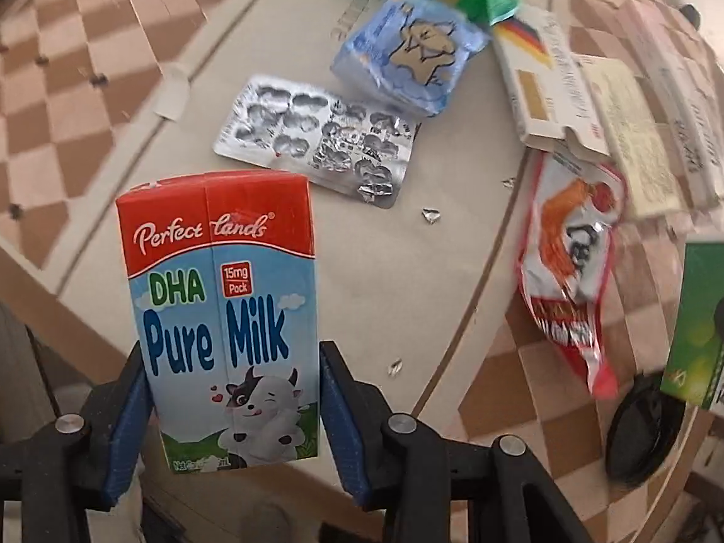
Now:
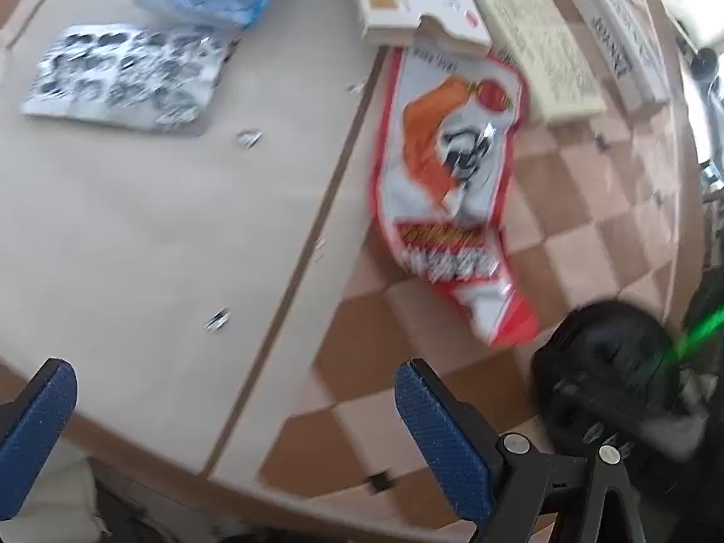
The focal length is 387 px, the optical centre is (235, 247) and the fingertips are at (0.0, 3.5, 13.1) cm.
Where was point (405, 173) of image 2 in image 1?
[541, 258]
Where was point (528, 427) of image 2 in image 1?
[593, 466]
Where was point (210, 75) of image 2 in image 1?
[406, 156]
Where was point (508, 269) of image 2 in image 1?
[599, 339]
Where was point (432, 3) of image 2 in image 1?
[570, 114]
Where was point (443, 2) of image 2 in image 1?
[577, 113]
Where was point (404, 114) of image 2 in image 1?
[543, 209]
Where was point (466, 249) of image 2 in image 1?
[575, 322]
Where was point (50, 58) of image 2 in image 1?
[243, 105]
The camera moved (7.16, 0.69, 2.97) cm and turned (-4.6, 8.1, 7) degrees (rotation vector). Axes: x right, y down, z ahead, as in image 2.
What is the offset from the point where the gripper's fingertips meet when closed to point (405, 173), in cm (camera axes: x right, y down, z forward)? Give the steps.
In image 1: (541, 258)
Lens distortion: too large to triangulate
Depth ~ 16.4 cm
Right of the camera ~ 7.8 cm
Down from the camera ~ -3.4 cm
From the fingertips = (right, down, depth) - fingertips = (7.8, -3.4, 16.4) - (0.0, 3.5, 13.1) = (7.8, -6.9, 3.3) cm
If I closed now, would that point be between the fingertips? no
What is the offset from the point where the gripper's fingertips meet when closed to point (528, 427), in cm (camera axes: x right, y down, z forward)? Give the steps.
In image 1: (593, 466)
Lens distortion: too large to triangulate
Depth ~ 15.0 cm
Right of the camera ~ 16.2 cm
Down from the camera ~ 9.9 cm
From the fingertips = (right, down, depth) - fingertips = (16.2, 9.9, 15.0) - (0.0, 3.5, 13.1) = (16.2, 6.4, 1.9) cm
If I closed now, would that point be between the fingertips? no
